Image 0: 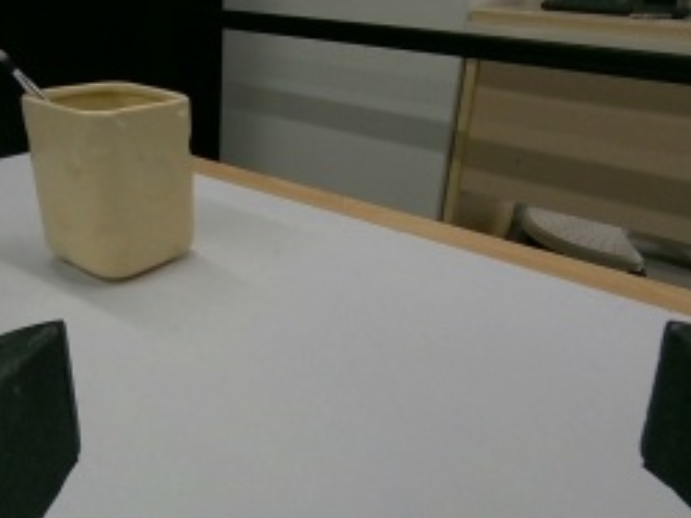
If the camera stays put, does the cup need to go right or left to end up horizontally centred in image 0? right
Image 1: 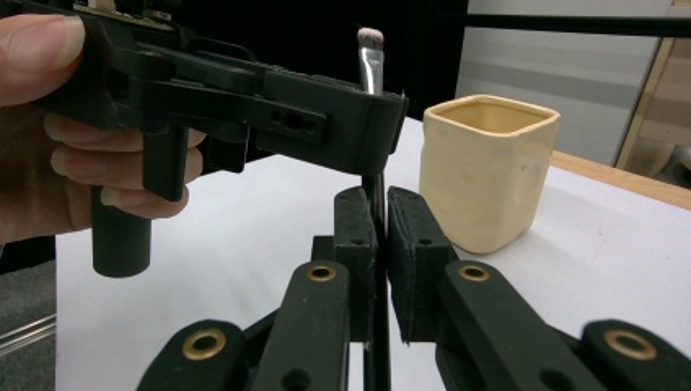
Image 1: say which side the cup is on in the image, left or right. right
